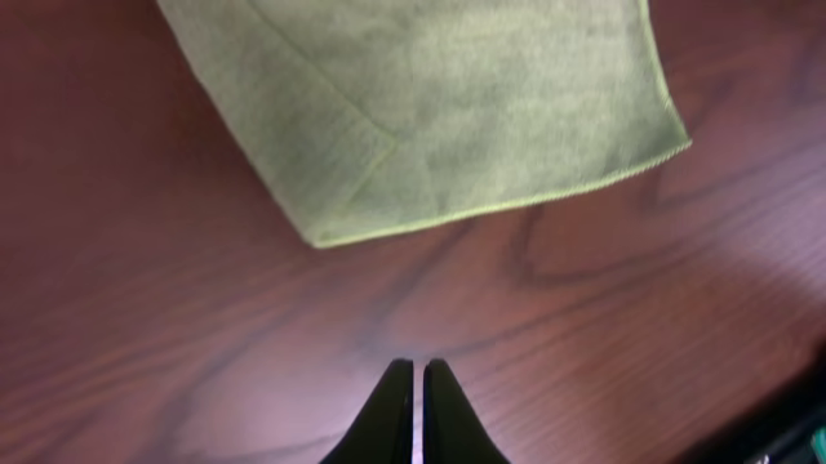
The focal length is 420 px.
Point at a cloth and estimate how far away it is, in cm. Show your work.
Pixel: (422, 114)
Endpoints: (227, 123), (682, 123)
Span in pixels = 682 - 227 = 455 px
Physical span ≈ 27.1 cm
Distance = focal length × physical span / span in pixels = 420 × 27.1 / 455 = 25.0 cm
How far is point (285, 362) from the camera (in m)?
0.216
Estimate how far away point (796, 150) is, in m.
0.283
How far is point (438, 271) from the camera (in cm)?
23.3
